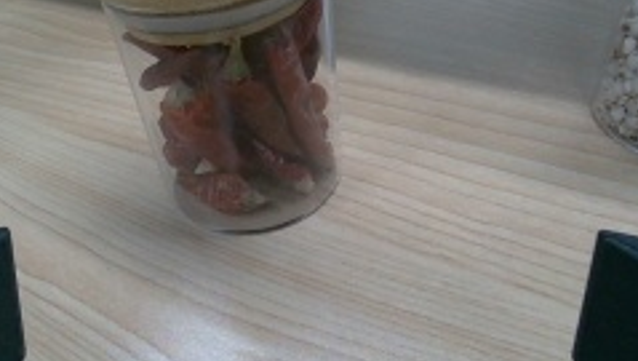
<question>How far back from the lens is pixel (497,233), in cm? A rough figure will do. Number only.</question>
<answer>18</answer>
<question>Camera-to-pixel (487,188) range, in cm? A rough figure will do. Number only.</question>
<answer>20</answer>
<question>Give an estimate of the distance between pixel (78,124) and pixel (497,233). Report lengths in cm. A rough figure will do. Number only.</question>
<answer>18</answer>
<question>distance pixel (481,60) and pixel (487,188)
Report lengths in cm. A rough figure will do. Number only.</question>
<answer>9</answer>
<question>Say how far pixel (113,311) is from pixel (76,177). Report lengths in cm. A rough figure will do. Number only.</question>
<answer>8</answer>
